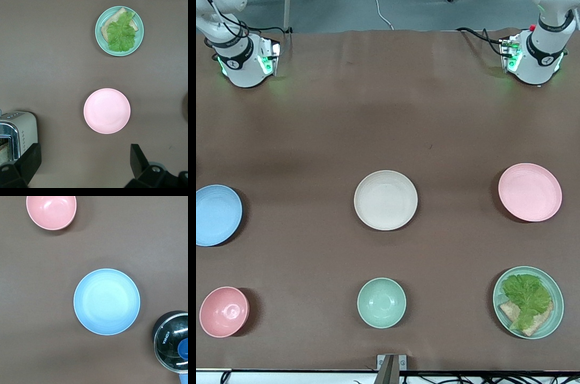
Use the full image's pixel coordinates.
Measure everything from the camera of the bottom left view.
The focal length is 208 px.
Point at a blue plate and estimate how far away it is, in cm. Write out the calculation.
Location: (107, 300)
Edges: (73, 302), (140, 302)
Span in the image = 140 − 73 = 67 px
Physical span ≈ 20.2 cm
Depth = focal length × physical span ÷ span in the image = 208 × 20.2 ÷ 67 = 62.7 cm
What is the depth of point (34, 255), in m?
0.632
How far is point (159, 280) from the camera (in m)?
0.636
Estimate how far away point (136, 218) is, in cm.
61.0
